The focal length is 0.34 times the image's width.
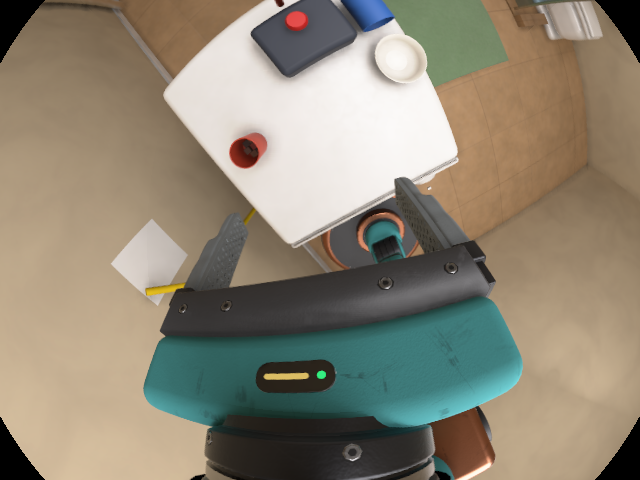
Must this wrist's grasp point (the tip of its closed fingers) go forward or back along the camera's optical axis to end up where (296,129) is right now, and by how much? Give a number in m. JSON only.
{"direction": "forward", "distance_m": 0.327}

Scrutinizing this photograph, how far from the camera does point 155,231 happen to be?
62.2 cm

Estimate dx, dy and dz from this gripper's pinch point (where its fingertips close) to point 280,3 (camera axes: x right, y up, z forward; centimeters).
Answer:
(-7.2, 42.1, 8.5)

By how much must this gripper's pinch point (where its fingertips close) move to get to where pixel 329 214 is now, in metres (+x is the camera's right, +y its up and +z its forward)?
(0.029, 0.048, 0.467)

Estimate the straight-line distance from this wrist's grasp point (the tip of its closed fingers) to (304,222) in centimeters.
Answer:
48.5

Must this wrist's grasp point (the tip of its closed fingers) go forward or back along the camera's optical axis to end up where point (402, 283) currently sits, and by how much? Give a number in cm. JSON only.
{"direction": "back", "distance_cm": 9.3}

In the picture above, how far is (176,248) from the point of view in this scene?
2.241 ft

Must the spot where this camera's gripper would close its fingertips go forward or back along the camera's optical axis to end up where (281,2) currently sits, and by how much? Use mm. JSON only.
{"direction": "forward", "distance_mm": 82}

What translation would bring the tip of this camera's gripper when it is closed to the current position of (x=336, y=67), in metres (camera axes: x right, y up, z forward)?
(0.040, 0.363, 0.236)

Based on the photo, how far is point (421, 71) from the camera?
350 millimetres

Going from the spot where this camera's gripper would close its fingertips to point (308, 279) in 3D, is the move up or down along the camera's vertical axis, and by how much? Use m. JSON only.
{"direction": "down", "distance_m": 0.036}

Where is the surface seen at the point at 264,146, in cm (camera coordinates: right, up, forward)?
(-12.8, 21.6, 46.6)

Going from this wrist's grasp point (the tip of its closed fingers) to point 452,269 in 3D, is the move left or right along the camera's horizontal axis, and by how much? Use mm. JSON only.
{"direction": "right", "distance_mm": 41}

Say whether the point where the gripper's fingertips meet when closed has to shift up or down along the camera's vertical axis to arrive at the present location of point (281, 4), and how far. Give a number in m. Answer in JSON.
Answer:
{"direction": "up", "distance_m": 0.425}

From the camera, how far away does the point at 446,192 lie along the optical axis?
146.8 centimetres

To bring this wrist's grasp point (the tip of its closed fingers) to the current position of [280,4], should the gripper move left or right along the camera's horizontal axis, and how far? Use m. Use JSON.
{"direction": "left", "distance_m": 0.072}

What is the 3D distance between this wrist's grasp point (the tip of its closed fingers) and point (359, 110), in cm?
41.9

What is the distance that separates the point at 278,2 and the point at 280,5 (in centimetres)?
1.8
